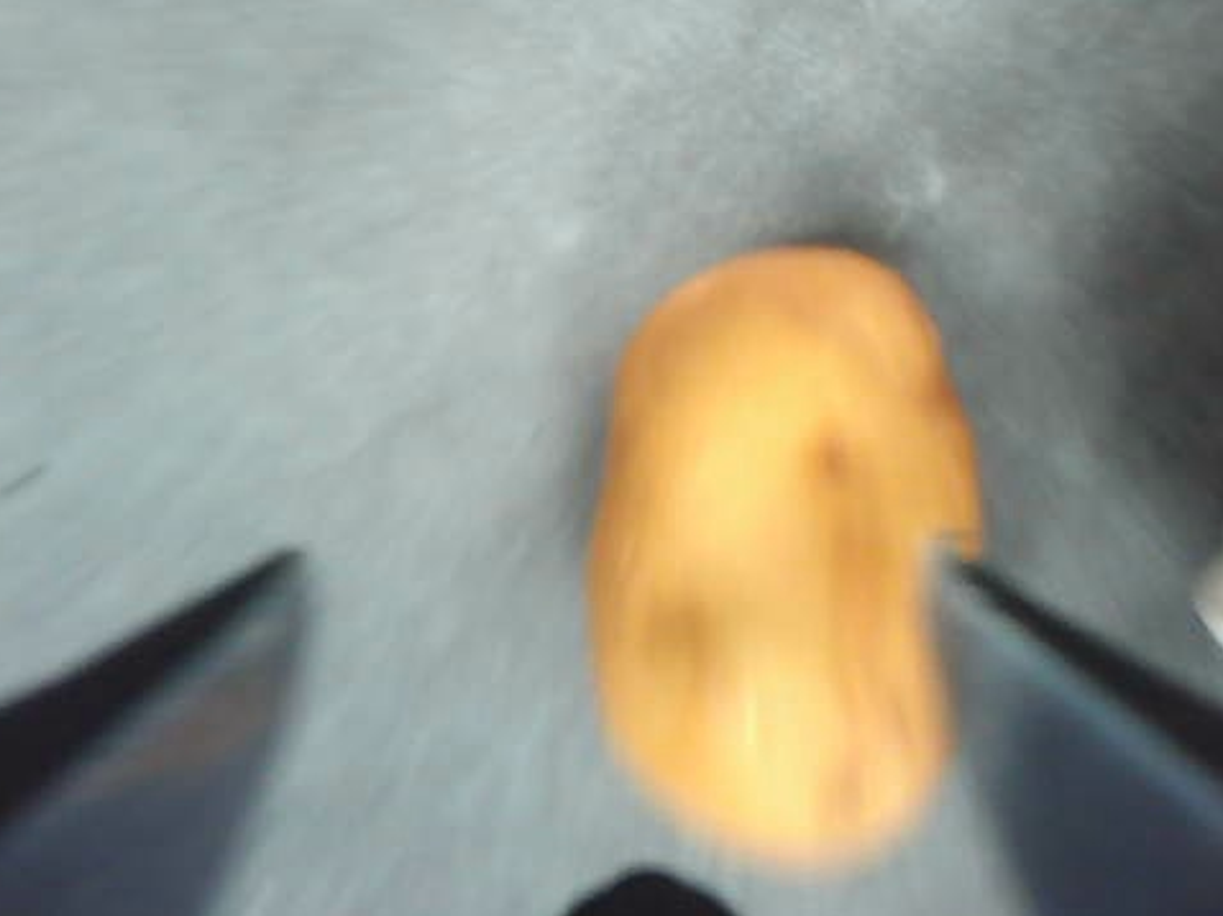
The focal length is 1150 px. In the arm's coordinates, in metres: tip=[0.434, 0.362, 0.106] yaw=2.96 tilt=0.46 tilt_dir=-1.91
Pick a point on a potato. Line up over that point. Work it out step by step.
Potato: at (781, 551)
Going straight down, the gripper lands at: (617, 555)
Offset right in the picture ≈ 0.021 m
Offset up in the picture ≈ 0.002 m
Picture right, in the arm's axes = (cos(yaw), sin(yaw)) = (cos(2.96), sin(2.96)) = (-0.984, 0.181)
Picture up, in the arm's axes = (-sin(yaw), cos(yaw)) = (-0.181, -0.984)
Move = offset right × picture right + offset up × picture up = 0.021 × (-0.984, 0.181) + 0.002 × (-0.181, -0.984) = (-0.021, 0.002) m
New position = tip + move = (0.434, 0.362) + (-0.021, 0.002) = (0.413, 0.364) m
Length of the move = √((-0.021)² + 0.002²) = 0.021 m
Already lined up (within 0.02 m)? 0.021 ≥ 0.02, so no
